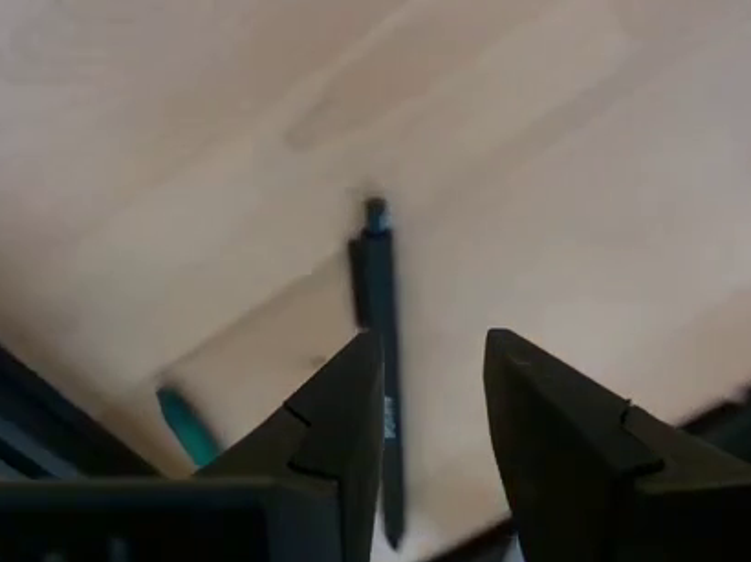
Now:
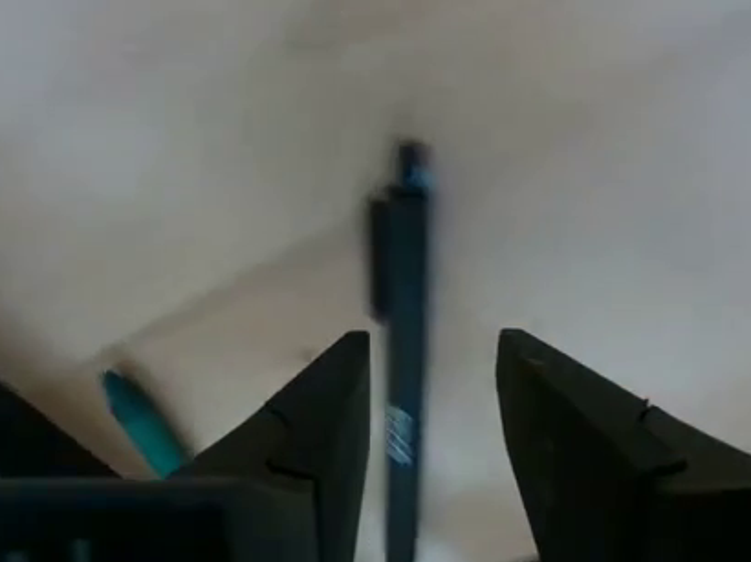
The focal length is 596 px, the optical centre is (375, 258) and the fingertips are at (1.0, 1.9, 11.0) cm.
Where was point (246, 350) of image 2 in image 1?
[263, 362]
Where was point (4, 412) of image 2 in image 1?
[83, 430]
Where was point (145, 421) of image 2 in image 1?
[189, 426]
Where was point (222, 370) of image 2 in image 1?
[245, 380]
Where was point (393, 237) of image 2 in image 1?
[368, 266]
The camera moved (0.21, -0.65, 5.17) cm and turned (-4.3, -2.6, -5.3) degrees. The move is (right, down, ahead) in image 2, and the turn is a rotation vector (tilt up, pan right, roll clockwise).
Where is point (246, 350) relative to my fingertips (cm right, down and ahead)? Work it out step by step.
Match in image 1: (263, 362)
Lens distortion: small
Corrected for the turn = (263, 362) rotated by (4.3, 2.6, 5.3) degrees = (285, 307)
Shift in y = 307 - 350 = -43 px
Pixels from centre = 307 - 258 = 49 px
Depth = (focal length × move down - pixels from centre × move ahead) / shift = (596 × (-0.65) - 49 × 5.17) / (-43) = (-387.4 - 253.33) / (-43) = -640.73 / (-43) = 14.9 cm
Right of the camera = (x - centre x) × depth / focal length = (246 - 375) × 14.9 / 596 = -3.2 cm
Down from the camera = (y - centre y) × depth / focal length = (350 - 258) × 14.9 / 596 = 2.3 cm
From the fingertips = (right, down, depth) - fingertips = (-3.2, 2.3, 14.9) - (1.0, 1.9, 11.0) = (-4.2, 0.4, 3.9) cm
Would closing now pinch that exact spot? no
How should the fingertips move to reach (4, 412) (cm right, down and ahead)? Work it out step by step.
Match in image 1: (83, 430)
Lens distortion: small
Corrected for the turn = (83, 430) rotated by (4.3, 2.6, 5.3) degrees = (108, 354)
Shift in x = 108 - 4 = 104 px
Pixels from centre = 108 - 375 = -267 px
Depth = (focal length × move right - pixels from centre × move ahead) / shift = (596 × 0.21 - (-267) × 5.17) / 104 = (125.16 - (-1380.39)) / 104 = 1505.55 / 104 = 14.5 cm
Right of the camera ≈ -9.2 cm
Down from the camera ≈ 3.8 cm
From the fingertips = (right, down, depth) - fingertips = (-9.2, 3.8, 14.5) - (1.0, 1.9, 11.0) = (-10.2, 1.9, 3.5) cm
Would closing now pinch that exact spot? no
